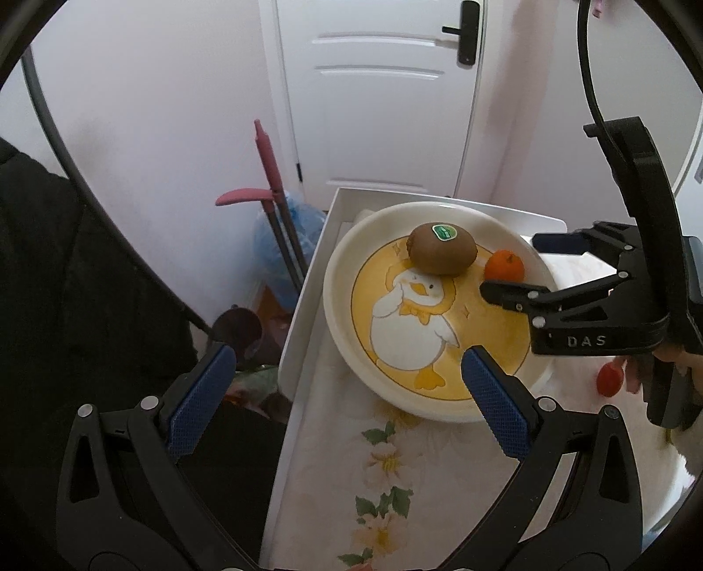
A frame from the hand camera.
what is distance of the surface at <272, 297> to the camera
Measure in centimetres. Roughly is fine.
Close to 107 centimetres.
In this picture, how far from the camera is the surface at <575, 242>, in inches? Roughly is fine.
Roughly 6 inches from the viewpoint.
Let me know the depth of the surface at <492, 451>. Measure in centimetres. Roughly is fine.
14 centimetres, roughly.
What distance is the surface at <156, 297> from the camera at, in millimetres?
324 millimetres or so.
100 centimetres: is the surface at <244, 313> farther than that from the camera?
No
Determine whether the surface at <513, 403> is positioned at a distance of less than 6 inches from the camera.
Yes
